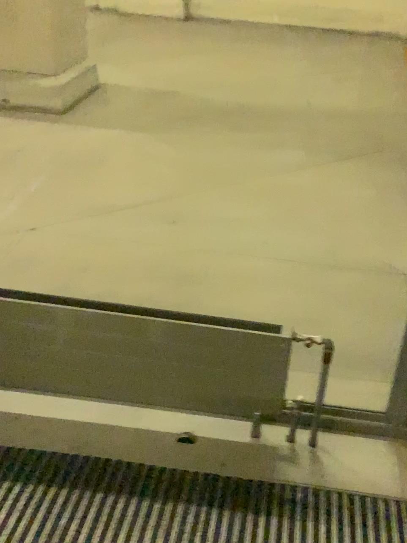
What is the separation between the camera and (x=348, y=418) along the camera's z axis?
6.78 feet

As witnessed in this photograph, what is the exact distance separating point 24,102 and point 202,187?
1.83 metres

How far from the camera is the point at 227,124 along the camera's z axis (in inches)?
191

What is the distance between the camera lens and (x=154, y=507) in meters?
1.79

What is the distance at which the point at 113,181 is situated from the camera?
3854 millimetres

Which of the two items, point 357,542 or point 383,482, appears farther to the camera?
point 383,482

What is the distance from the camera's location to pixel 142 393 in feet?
6.67

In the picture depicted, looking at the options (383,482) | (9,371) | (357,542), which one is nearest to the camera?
(357,542)

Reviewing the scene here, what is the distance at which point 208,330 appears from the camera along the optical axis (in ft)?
6.18

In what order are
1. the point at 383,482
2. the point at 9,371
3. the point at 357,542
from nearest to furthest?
the point at 357,542, the point at 383,482, the point at 9,371

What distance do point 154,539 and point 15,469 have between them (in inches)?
18.3

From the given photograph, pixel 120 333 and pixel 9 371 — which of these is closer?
pixel 120 333

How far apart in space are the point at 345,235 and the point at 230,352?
5.45 feet

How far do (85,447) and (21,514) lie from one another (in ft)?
0.92

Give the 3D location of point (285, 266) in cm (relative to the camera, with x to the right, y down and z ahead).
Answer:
(37, -2, 307)

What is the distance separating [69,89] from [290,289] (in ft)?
9.18

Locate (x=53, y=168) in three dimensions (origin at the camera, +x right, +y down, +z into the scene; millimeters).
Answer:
(-869, -596, 3993)

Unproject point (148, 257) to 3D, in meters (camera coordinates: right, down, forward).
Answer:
(-0.25, -0.06, 3.09)

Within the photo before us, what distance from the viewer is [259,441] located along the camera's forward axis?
2027 millimetres

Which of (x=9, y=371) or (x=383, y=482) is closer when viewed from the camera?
(x=383, y=482)

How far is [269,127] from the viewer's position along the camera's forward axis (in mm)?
4818

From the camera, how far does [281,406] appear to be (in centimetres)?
202

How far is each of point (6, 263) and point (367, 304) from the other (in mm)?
1569
